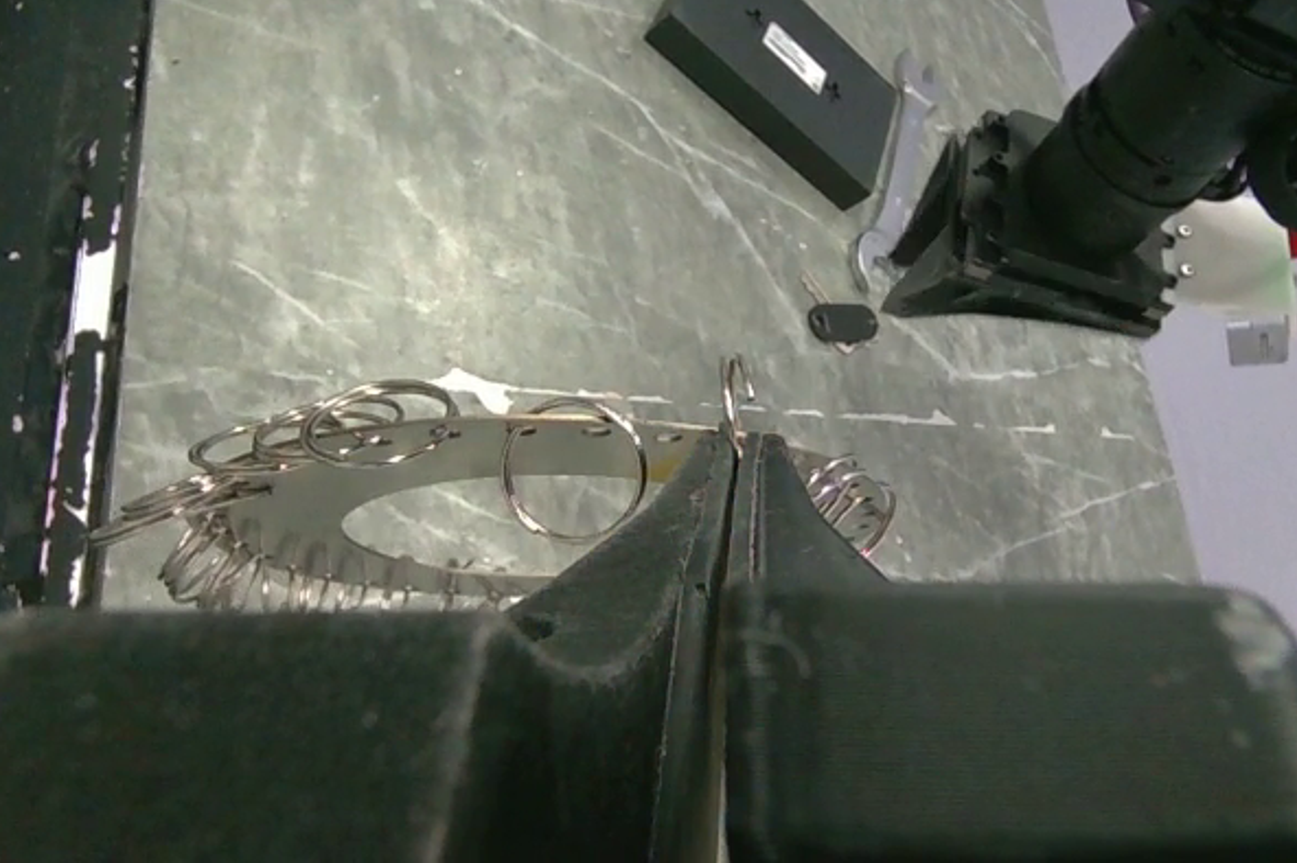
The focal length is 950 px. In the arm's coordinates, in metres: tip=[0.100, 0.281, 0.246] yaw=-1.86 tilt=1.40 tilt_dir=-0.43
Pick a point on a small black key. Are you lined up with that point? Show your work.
Small black key: pixel (844, 325)
Spot straight below the gripper: (307, 644)
Offset right in the picture ≈ 0.248 m
Offset up in the picture ≈ 0.202 m
Picture right, in the arm's axes = (cos(yaw), sin(yaw)) = (cos(-1.86), sin(-1.86)) = (-0.285, -0.958)
Picture up, in the arm's axes = (-sin(yaw), cos(yaw)) = (0.958, -0.285)
Move = offset right × picture right + offset up × picture up = 0.248 × (-0.285, -0.958) + 0.202 × (0.958, -0.285) = (0.123, -0.295) m
New position = tip + move = (0.100, 0.281) + (0.123, -0.295) = (0.223, -0.014) m
Length of the move = √(0.123² + (-0.295)²) = 0.320 m
Lined up (within 0.02 m)? 0.320 ≥ 0.02, so no
